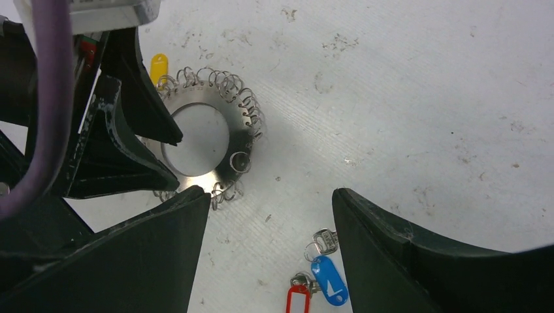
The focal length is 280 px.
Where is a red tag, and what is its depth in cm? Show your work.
Location: (298, 293)
Opposite edges: (287, 298), (309, 298)
Apparent size = 309 − 287 = 22 px
Real size ≈ 2.1 cm
Depth = focal length × real size / apparent size = 280 × 2.1 / 22 = 26.7 cm
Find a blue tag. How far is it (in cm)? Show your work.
Location: (324, 270)
Opposite edges: (319, 286), (339, 275)
Apparent size = √((339 − 319)² + (286 − 275)²) = 23 px
Real size ≈ 2.2 cm
Depth = focal length × real size / apparent size = 280 × 2.2 / 23 = 26.8 cm
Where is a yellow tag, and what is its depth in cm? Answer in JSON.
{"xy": [158, 64], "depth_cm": 35.2}
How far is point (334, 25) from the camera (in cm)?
30.9
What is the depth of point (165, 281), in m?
0.094
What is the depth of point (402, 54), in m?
0.289
